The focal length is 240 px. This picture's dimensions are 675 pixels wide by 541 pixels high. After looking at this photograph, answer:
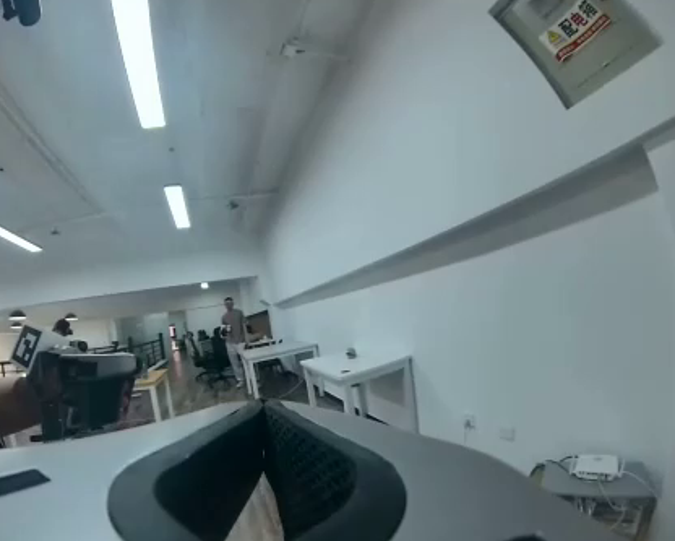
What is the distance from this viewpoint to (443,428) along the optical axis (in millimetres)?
1584

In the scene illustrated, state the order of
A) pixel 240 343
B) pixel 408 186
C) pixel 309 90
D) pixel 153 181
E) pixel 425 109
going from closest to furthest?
pixel 425 109, pixel 408 186, pixel 309 90, pixel 153 181, pixel 240 343

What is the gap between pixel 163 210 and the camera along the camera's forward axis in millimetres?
3518

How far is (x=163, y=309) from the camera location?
5.01m

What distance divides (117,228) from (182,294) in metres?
2.35

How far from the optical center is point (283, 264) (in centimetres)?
392.1

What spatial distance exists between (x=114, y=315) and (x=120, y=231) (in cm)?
244.6

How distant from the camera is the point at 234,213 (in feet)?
13.48

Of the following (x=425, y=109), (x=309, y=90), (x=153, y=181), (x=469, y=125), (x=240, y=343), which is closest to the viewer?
(x=469, y=125)

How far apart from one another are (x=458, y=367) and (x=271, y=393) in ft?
10.28

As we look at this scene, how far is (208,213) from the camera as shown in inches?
153.12

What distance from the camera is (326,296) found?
3072mm

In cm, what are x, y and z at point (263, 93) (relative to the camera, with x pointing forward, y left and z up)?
(211.2, 63.2, 179.7)

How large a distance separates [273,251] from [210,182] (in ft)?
5.33

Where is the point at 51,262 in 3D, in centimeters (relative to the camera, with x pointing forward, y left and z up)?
(285.4, 576.0, 29.2)

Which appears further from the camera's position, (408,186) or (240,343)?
(240,343)

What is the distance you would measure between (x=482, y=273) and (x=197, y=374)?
6.31 m

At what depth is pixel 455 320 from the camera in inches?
60.00

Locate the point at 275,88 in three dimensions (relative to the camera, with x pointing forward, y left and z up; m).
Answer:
(2.077, 0.506, 1.802)

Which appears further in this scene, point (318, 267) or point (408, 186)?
point (318, 267)

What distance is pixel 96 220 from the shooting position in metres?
3.01

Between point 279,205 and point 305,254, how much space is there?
3.725ft

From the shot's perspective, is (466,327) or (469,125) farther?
(466,327)
